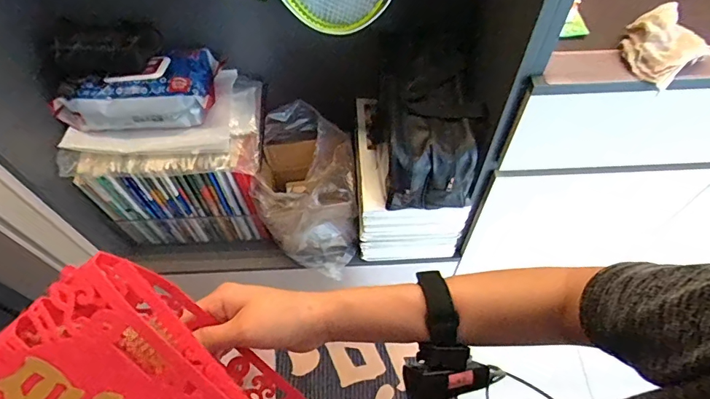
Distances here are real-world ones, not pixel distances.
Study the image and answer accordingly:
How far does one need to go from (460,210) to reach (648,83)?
1.226ft

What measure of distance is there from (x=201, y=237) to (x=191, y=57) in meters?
0.421

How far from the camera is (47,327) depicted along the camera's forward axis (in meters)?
0.261

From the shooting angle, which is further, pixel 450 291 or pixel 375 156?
pixel 375 156

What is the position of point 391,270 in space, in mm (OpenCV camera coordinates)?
(85, 168, 1080)

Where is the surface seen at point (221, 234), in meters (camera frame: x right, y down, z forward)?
(-0.312, 0.081, 1.071)

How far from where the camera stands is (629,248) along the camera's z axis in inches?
38.80

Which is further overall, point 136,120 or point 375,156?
point 375,156

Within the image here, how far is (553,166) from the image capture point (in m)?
0.762

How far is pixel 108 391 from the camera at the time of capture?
274 millimetres

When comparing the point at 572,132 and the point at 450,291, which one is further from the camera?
the point at 572,132

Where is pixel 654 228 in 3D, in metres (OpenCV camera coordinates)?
(0.616, 0.061, 0.936)

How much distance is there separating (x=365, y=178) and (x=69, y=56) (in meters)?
0.569

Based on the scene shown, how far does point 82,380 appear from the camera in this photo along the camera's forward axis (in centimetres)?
27.0

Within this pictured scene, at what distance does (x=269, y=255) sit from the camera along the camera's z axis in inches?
42.80

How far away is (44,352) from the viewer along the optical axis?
0.261 meters

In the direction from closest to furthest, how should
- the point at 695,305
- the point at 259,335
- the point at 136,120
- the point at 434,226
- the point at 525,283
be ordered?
the point at 695,305
the point at 259,335
the point at 525,283
the point at 136,120
the point at 434,226

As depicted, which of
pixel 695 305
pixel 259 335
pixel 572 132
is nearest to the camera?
pixel 695 305

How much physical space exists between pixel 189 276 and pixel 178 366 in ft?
2.696

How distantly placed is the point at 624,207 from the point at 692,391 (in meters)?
0.744

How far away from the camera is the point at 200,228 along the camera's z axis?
1.044 metres

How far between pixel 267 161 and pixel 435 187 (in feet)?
1.329

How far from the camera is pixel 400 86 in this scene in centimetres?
81.0
